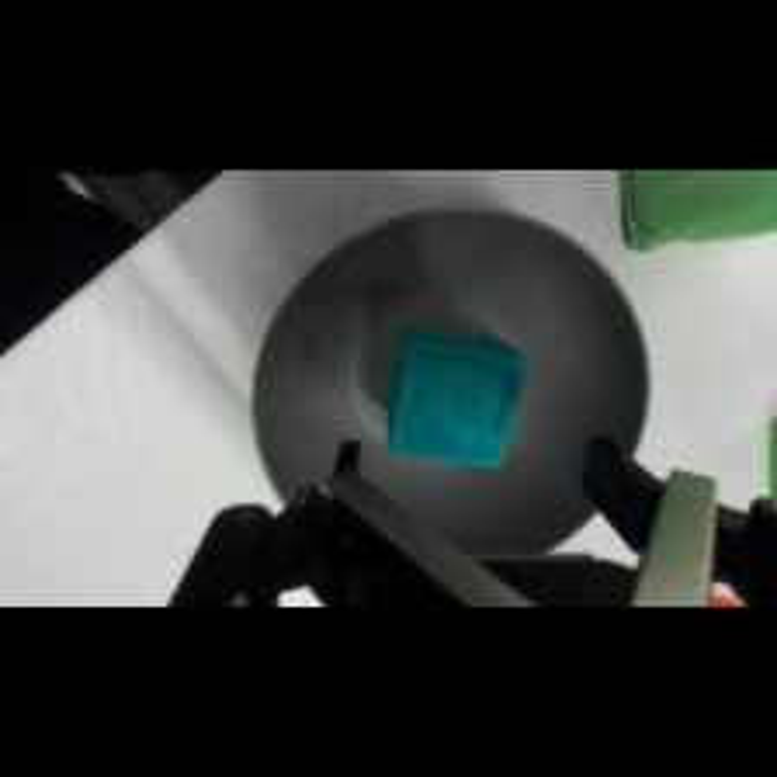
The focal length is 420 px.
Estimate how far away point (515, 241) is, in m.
0.182
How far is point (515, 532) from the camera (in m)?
0.222
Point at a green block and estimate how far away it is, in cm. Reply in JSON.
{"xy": [695, 209], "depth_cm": 19.6}
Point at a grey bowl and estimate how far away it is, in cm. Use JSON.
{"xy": [331, 296], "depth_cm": 19.8}
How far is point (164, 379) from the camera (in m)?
0.240
